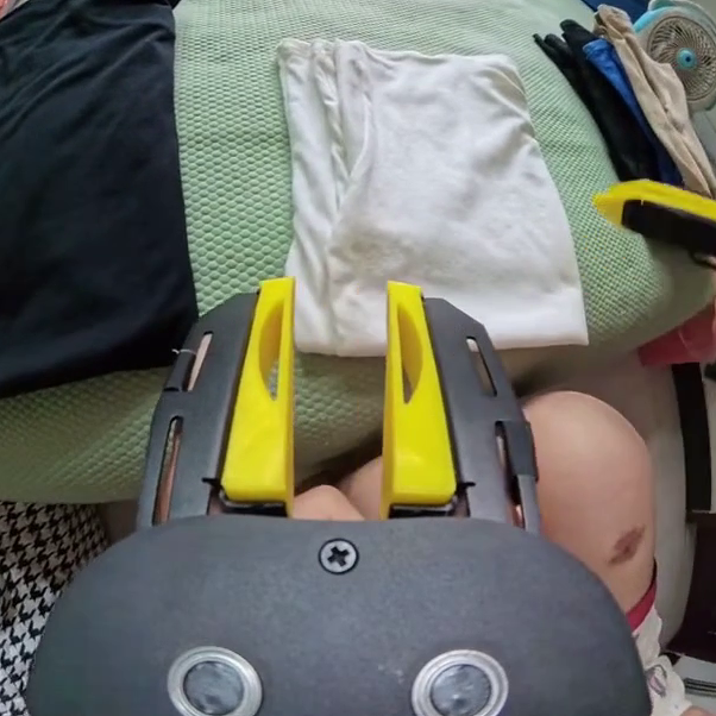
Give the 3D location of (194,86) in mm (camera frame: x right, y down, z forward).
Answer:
(-141, -225, 200)

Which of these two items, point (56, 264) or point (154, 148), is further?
point (154, 148)

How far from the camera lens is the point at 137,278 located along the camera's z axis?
176mm

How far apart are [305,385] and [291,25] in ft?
1.224

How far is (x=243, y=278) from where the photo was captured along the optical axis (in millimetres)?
210

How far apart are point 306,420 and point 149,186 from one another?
0.643 feet

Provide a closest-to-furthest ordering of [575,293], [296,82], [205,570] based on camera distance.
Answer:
1. [205,570]
2. [296,82]
3. [575,293]

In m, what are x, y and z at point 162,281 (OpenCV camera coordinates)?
(-0.122, -0.044, 0.183)

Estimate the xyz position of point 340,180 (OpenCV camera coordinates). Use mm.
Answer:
(-13, -136, 232)

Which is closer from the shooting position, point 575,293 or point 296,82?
point 296,82

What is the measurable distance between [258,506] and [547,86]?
566 mm

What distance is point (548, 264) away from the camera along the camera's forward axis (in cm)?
26.8

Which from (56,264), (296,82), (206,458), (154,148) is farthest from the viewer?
(296,82)

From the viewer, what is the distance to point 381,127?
0.820 ft

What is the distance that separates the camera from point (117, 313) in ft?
0.558

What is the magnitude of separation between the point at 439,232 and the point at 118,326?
0.238 m

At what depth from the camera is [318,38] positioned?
9.68 inches

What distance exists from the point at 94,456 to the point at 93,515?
0.504 m

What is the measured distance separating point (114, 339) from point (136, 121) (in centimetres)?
15.9

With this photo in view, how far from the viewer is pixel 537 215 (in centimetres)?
27.4

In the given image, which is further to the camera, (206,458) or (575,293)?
(575,293)

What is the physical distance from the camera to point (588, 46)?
0.877ft

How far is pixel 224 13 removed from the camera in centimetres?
21.9
